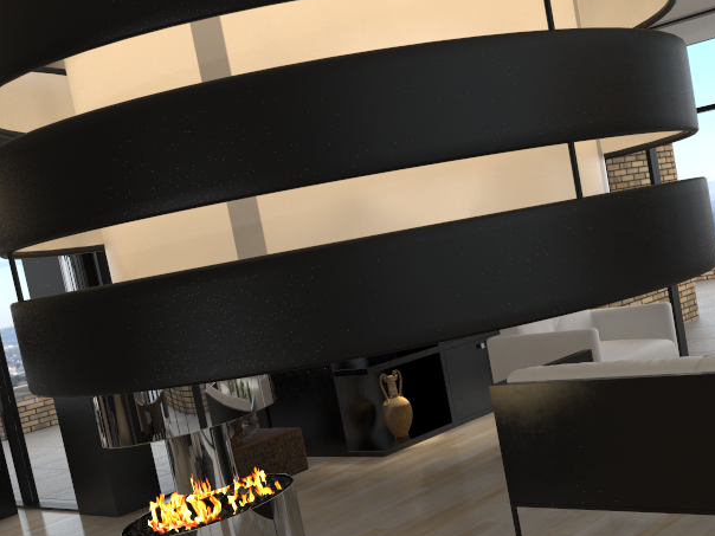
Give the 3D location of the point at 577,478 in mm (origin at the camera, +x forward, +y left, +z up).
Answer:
(4421, -950, -912)

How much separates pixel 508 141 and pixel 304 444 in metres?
7.36

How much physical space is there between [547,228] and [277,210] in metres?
0.17

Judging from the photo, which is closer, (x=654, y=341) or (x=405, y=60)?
(x=405, y=60)

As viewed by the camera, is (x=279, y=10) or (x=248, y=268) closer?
(x=248, y=268)

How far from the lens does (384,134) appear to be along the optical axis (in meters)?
0.57

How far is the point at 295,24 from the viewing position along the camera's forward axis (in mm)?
645

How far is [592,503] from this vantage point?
172 inches

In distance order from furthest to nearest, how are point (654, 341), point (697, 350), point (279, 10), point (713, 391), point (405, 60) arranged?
1. point (697, 350)
2. point (654, 341)
3. point (713, 391)
4. point (279, 10)
5. point (405, 60)

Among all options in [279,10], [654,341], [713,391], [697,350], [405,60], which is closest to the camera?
[405,60]

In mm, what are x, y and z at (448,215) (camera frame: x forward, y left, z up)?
(653, -57, 32)

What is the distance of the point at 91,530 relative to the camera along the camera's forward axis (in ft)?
22.2

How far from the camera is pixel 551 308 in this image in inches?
23.4

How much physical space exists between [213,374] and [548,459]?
13.5ft

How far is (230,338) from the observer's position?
589 mm

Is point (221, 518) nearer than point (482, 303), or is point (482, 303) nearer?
point (482, 303)

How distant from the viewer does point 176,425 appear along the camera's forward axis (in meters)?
3.99

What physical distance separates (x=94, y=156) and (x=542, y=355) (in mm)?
5894

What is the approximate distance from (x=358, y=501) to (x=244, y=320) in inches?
224

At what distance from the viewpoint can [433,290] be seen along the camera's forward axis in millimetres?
577

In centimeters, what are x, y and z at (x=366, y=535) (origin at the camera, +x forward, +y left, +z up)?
(535, -4, -138)

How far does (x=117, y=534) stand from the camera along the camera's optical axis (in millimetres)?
6513
